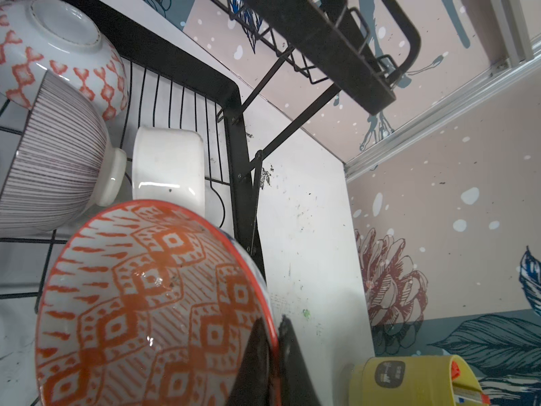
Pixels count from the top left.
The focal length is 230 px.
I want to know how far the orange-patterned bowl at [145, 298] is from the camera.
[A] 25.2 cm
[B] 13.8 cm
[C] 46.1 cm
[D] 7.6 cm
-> B
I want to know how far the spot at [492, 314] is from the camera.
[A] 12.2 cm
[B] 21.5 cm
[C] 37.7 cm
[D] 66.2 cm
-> C
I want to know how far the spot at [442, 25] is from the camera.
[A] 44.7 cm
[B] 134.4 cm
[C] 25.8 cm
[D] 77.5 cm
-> A
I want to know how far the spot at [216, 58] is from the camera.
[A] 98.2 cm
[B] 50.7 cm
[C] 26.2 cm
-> B
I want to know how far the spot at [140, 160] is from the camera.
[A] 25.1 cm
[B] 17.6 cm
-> B
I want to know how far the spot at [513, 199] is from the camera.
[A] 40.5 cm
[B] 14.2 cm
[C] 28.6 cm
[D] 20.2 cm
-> A
